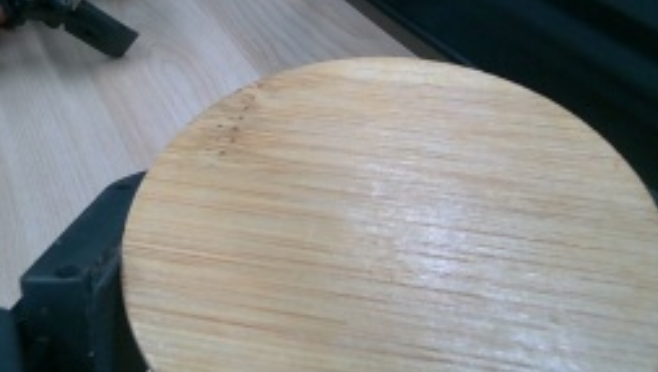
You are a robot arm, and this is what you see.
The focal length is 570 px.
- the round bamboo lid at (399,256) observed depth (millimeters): 64
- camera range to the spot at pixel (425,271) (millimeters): 62
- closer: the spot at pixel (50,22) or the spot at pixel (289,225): spot at pixel (289,225)
